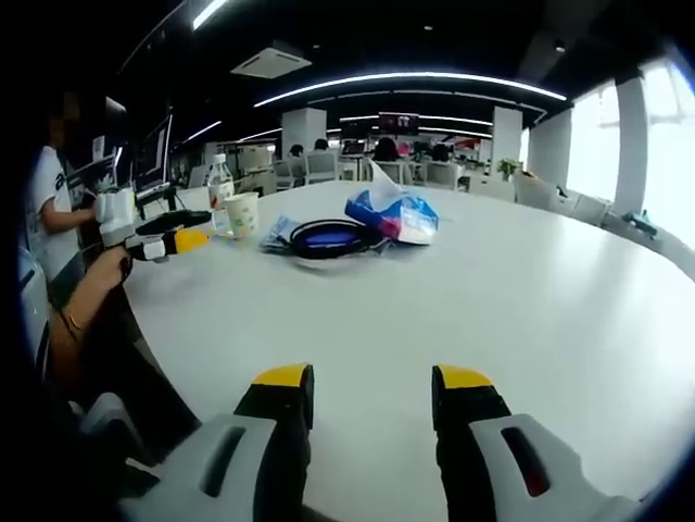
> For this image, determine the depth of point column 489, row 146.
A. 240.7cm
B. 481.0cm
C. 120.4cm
B.
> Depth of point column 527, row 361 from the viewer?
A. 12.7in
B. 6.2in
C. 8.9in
B.
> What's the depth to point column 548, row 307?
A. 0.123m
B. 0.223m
B.
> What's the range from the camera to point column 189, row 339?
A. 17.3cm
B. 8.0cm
A.
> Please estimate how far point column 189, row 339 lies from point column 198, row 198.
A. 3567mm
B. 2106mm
B.
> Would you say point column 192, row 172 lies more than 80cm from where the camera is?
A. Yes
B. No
A.
